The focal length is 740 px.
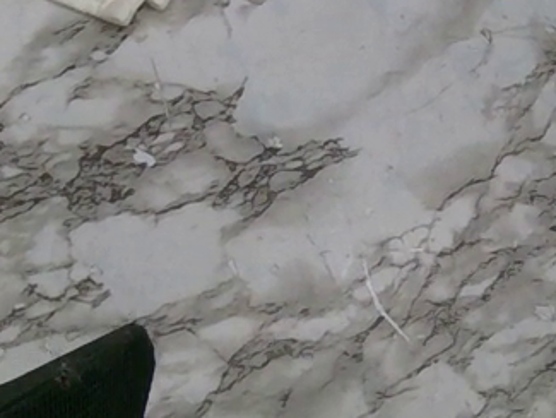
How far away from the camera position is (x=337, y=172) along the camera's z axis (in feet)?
1.091

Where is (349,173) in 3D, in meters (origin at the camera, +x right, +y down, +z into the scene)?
(0.033, -0.016, 0.334)

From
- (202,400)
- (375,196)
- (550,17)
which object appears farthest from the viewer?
(550,17)

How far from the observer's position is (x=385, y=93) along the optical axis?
35.1 cm

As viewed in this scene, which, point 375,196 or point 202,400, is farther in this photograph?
point 375,196

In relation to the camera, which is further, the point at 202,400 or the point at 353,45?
the point at 353,45

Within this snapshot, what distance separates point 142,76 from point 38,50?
40mm

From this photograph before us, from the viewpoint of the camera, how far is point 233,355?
0.298m

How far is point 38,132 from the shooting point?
308 millimetres

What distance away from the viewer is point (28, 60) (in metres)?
0.316

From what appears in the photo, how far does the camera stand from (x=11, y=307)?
28.6cm

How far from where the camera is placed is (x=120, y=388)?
136 millimetres

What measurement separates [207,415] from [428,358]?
0.317 ft

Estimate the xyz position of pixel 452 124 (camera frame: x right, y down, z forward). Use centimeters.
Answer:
(8.5, -4.1, 35.5)

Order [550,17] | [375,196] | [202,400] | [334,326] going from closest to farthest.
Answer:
[202,400], [334,326], [375,196], [550,17]

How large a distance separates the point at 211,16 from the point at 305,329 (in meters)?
0.144

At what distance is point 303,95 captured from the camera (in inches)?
13.39

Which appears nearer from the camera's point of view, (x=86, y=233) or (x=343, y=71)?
(x=86, y=233)

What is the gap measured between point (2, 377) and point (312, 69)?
18.0 centimetres

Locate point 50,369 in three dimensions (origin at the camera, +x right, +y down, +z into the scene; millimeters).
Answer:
(-35, 25, 121)

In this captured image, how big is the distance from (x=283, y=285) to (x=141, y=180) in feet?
0.232

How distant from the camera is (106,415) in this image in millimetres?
130
